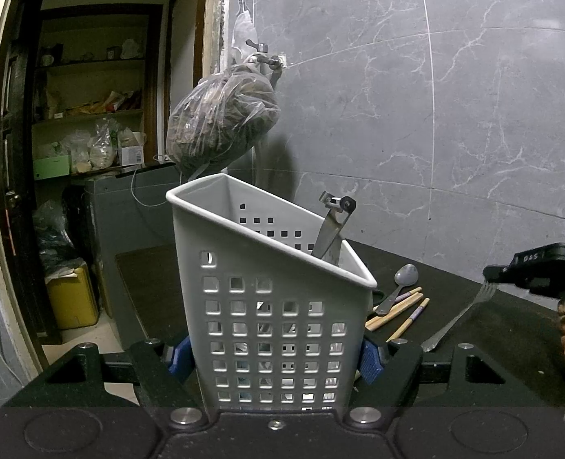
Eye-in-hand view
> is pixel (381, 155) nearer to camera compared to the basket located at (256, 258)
nope
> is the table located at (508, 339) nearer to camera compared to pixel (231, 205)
nope
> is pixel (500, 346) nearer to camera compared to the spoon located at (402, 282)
yep
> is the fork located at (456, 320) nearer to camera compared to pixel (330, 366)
nope
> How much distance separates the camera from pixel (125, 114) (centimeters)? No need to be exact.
172 centimeters
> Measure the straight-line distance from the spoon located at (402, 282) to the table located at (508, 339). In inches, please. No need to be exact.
7 inches
